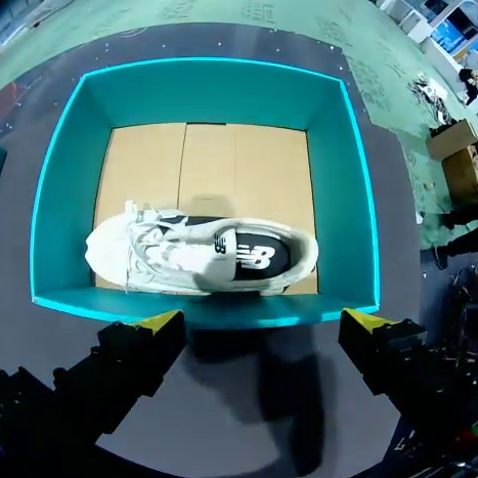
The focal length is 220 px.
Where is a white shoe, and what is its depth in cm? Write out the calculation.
Position in the image: (203, 256)
Edges: (196, 294), (206, 218)
Span in the image = sqrt((206 - 196)^2 + (294 - 218)^2) = 77 px
Real span: about 7.8 cm
Depth = focal length * real span / span in the image = 220 * 7.8 / 77 = 22.3 cm
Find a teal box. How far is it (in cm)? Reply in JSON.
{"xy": [207, 87], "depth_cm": 24.3}
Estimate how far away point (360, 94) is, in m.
1.470
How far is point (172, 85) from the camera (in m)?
0.228
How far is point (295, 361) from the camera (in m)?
0.303
